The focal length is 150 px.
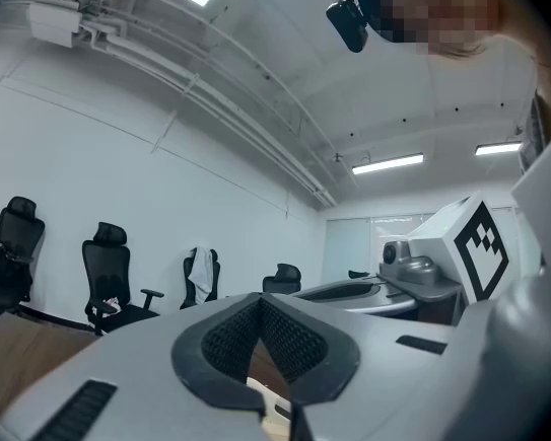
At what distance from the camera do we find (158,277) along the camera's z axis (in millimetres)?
1336

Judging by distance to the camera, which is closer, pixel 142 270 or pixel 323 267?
pixel 142 270

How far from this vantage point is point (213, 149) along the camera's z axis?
1982mm

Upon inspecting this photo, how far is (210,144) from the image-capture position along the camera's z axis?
1946 millimetres

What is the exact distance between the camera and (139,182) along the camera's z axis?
1.256m

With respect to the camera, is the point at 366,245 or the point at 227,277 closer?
the point at 227,277

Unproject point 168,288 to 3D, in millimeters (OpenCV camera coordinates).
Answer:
(-1174, 778, 1397)

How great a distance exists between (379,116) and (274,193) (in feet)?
8.291

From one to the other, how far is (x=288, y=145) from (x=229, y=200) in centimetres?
192.7

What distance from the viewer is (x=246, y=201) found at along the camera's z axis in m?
2.362

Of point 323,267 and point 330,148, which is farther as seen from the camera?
point 323,267

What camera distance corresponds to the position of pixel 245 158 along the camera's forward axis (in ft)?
7.952

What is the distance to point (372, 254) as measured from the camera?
3035 mm

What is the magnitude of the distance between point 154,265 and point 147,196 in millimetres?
765

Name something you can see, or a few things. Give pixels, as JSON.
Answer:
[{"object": "container", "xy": [273, 416]}]

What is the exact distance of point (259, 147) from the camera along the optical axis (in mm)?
2180

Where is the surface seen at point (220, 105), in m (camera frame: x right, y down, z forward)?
(-0.657, -1.458, 1.584)

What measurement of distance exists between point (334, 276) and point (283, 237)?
1619 mm
